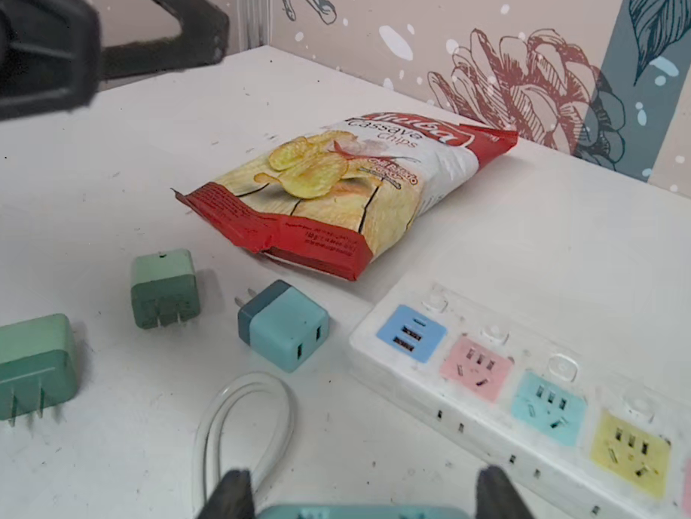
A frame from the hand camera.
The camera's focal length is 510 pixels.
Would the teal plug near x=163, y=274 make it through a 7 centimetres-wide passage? yes
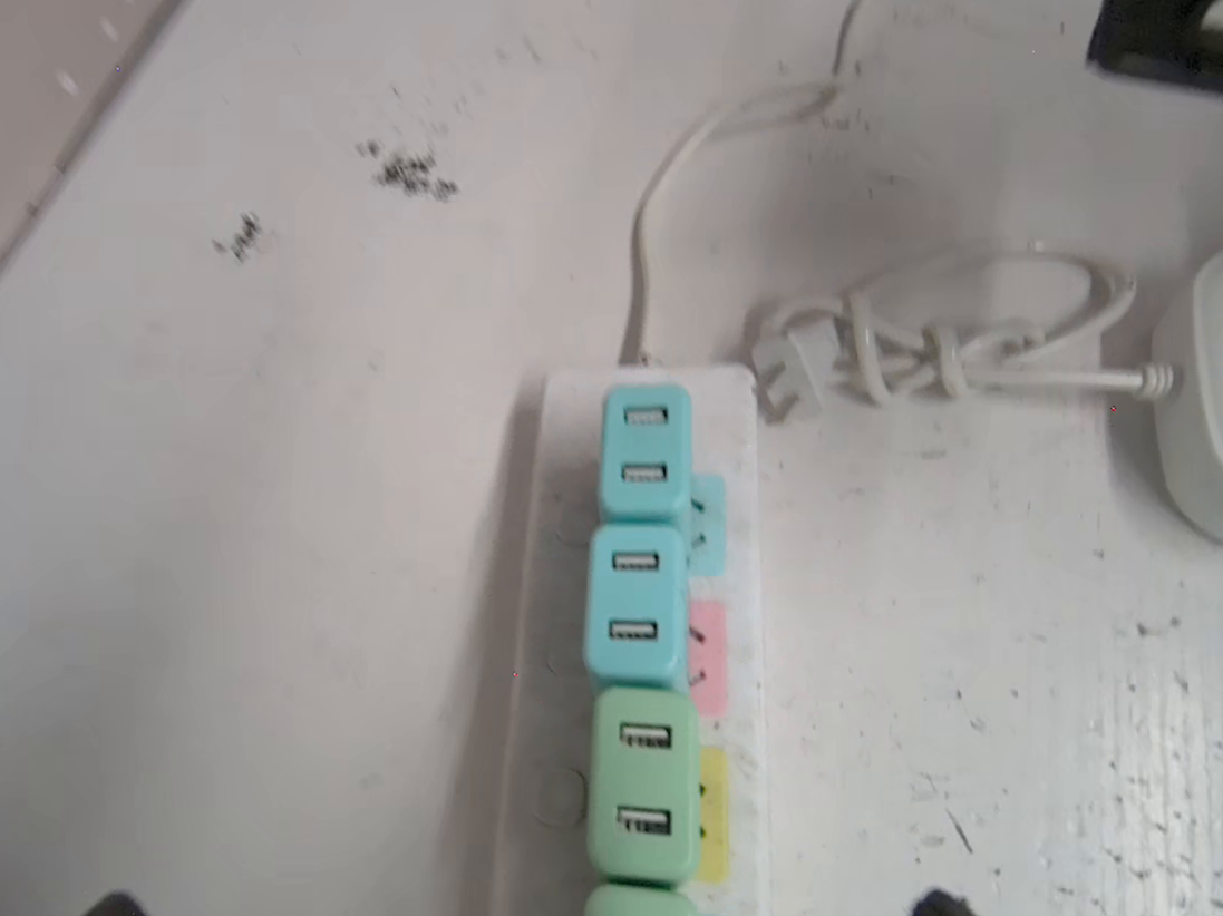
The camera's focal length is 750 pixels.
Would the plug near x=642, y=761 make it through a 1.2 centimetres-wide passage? no
